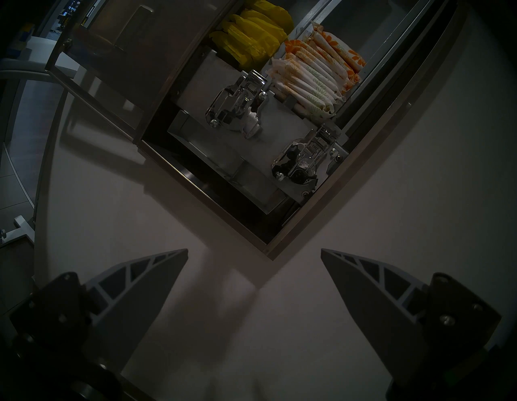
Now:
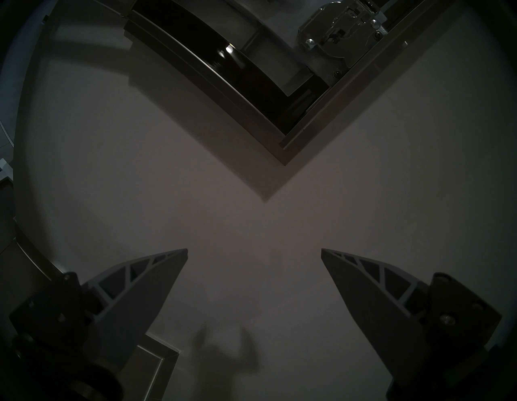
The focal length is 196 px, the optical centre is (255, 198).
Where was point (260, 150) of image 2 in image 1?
[251, 247]
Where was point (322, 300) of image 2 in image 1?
[321, 376]
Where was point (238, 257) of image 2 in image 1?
[237, 338]
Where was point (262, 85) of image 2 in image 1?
[246, 206]
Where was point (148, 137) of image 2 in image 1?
[159, 234]
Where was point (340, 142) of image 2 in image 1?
[318, 240]
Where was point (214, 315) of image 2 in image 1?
[217, 388]
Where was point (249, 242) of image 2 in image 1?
[247, 325]
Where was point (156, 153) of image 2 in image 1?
[165, 247]
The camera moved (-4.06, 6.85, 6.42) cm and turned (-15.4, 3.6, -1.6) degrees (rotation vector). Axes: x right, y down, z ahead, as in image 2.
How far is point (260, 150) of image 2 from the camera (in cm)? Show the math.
In image 1: (251, 247)
Lens distortion: small
Corrected for the turn = (251, 247) rotated by (15.4, -3.6, 1.6) degrees = (238, 193)
Parallax in y = 193 − 150 = 43 px
Pixels from centre = 193 − 198 = -5 px
Depth = (focal length × move down − pixels from centre × move ahead) ÷ parallax = (196 × 6.85 − (-5) × 6.42) ÷ 43 = (1342.6 − (-32.1)) ÷ 43 = 1374.7 ÷ 43 = 32.0 cm
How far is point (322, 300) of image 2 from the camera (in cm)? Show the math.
In image 1: (321, 376)
Lens distortion: too large to triangulate
Estimated depth ≈ 45.1 cm
